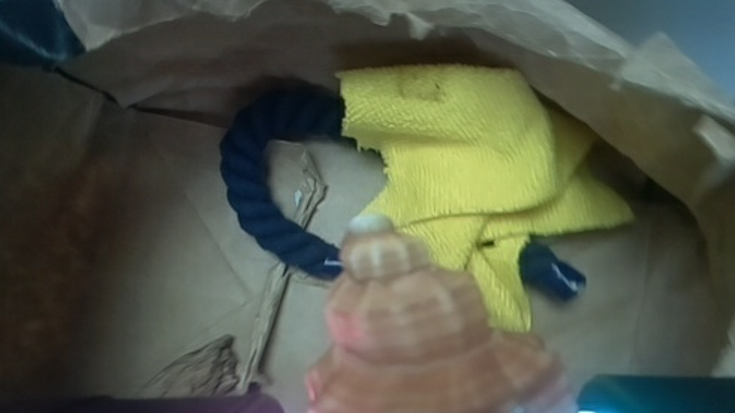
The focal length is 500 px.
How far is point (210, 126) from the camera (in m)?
0.219
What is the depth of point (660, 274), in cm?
19.4
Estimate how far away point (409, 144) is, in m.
0.187
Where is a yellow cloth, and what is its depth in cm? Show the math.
Location: (484, 162)
Edge pixels: (364, 69), (550, 234)
Size in pixels = sqrt((550 - 364)^2 + (234 - 69)^2) = 249 px
Actual size ≈ 8.9 cm
Depth = focal length * actual size / size in pixels = 500 * 8.9 / 249 = 17.9 cm
